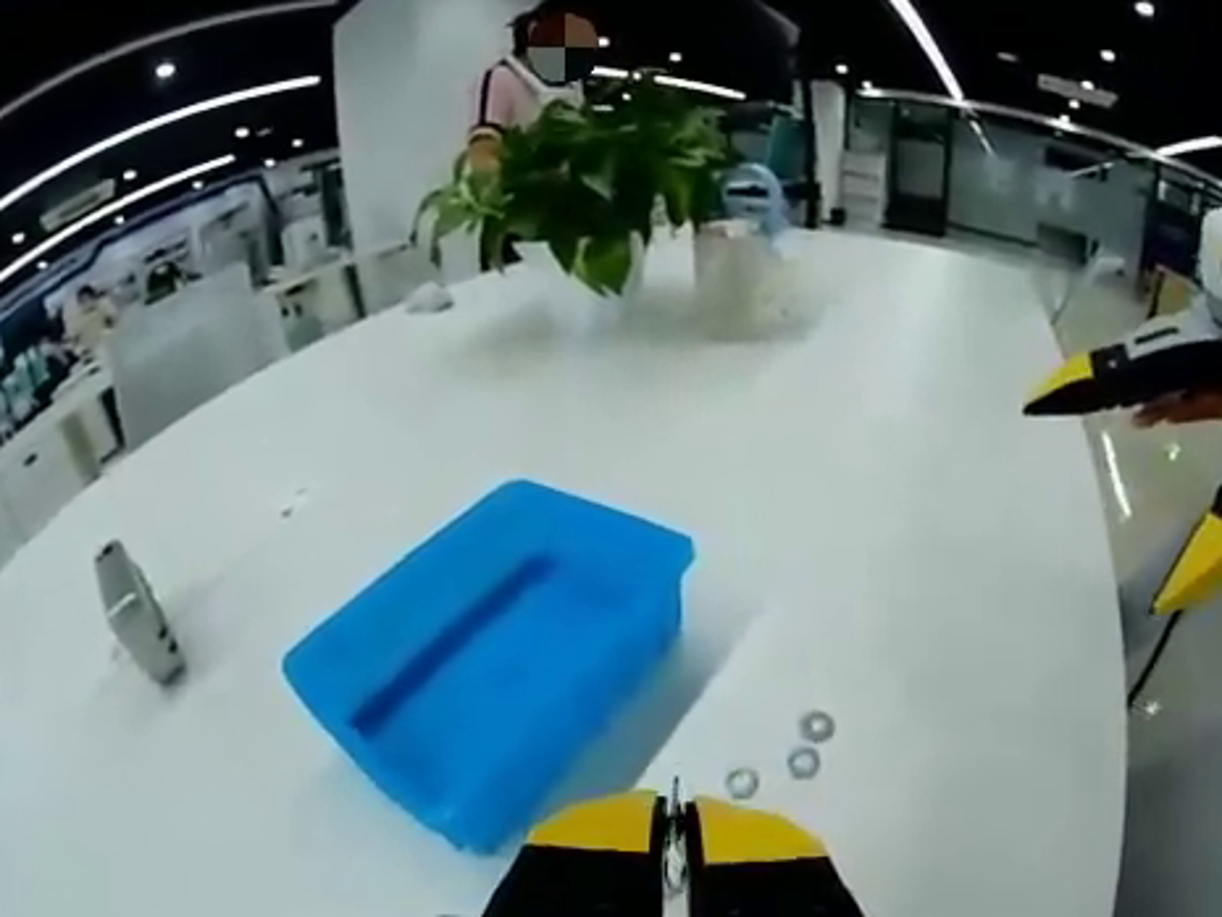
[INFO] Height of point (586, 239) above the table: 0.130 m
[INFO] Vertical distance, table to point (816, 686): 0.000 m
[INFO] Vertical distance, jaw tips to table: 0.100 m
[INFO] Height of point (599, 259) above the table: 0.105 m
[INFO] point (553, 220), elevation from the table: 0.158 m
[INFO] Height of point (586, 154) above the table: 0.230 m
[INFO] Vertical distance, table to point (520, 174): 0.218 m
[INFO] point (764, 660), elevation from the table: 0.000 m
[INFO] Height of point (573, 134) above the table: 0.257 m
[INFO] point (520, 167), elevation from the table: 0.226 m
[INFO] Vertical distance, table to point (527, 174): 0.216 m
